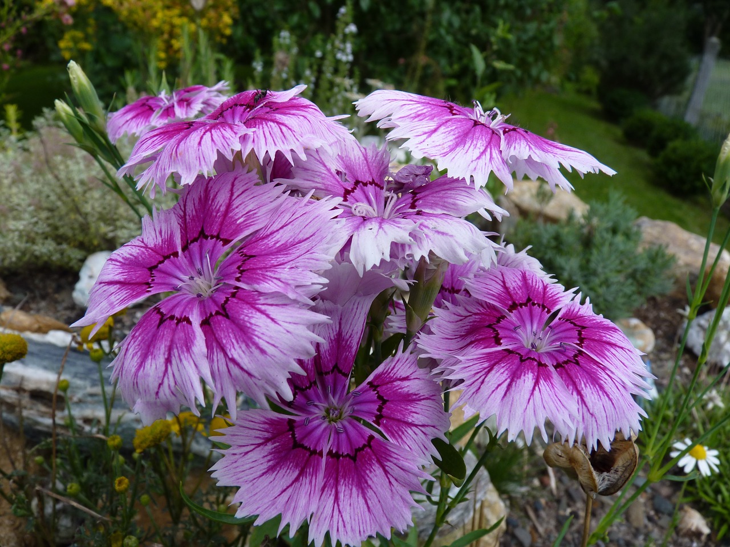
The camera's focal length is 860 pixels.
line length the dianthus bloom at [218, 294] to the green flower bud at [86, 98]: 7cm.
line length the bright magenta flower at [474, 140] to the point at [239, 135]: 4cm.
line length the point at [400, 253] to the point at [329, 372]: 2cm.
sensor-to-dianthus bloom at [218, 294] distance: 12cm.
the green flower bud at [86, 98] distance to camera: 17cm.
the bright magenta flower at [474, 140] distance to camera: 13cm.
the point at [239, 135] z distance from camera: 13cm.
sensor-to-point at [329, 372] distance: 13cm.
